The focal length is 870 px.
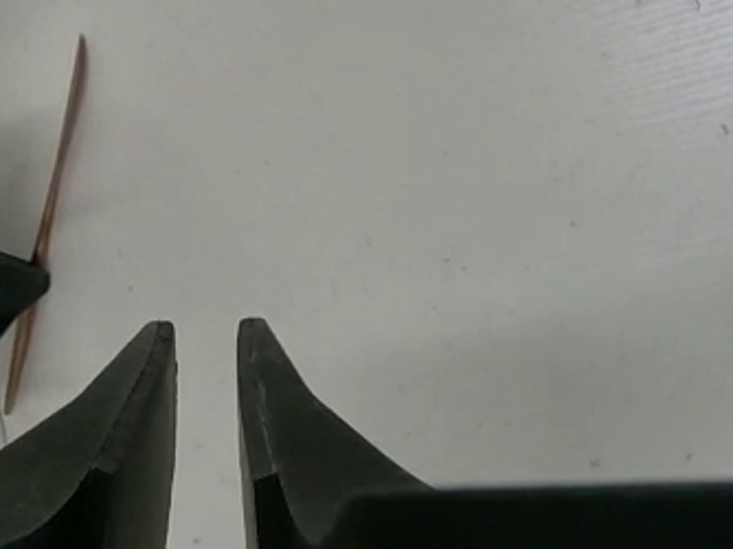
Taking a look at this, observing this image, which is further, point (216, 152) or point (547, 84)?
point (216, 152)

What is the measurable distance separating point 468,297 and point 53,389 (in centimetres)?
23.4

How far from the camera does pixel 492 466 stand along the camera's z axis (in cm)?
36.2

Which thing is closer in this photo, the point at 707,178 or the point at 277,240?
the point at 707,178

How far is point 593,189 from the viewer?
33.4 centimetres

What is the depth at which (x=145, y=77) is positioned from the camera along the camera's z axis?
0.406 meters

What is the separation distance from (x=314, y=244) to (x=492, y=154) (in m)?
0.086

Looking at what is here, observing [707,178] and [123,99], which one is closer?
[707,178]

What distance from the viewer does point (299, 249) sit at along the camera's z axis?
1.262ft

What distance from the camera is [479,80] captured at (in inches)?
13.58

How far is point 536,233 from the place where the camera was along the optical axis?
1.129 ft

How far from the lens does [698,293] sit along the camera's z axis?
32.5cm

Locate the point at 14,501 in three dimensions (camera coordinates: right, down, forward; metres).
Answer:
(-0.030, 0.020, 0.072)

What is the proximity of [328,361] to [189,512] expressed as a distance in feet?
0.370

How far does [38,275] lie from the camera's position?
0.430 metres

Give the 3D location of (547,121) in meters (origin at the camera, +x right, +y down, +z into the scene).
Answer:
(0.067, -0.058, 0.337)

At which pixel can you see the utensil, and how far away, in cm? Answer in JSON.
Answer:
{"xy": [53, 194], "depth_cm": 43.7}

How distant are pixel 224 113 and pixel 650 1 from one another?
18.1 centimetres
